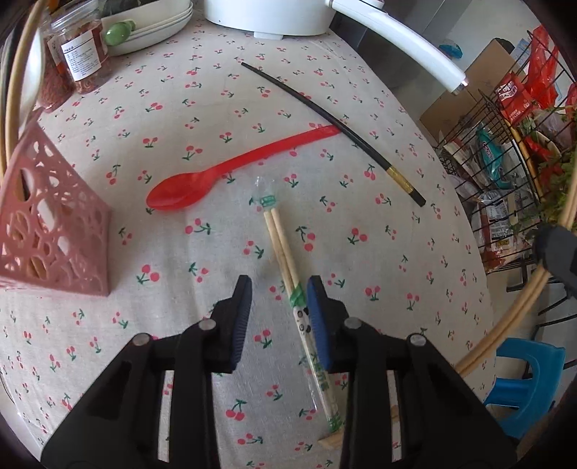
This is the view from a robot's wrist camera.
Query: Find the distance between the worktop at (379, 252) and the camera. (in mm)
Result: 160 millimeters
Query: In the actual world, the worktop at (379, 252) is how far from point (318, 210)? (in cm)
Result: 5.8 centimeters
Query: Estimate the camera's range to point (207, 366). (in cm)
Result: 6.3 centimeters
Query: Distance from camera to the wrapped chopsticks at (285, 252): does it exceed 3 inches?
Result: yes
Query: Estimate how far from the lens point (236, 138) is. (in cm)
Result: 16.8 centimeters
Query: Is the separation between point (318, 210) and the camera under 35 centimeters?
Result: yes
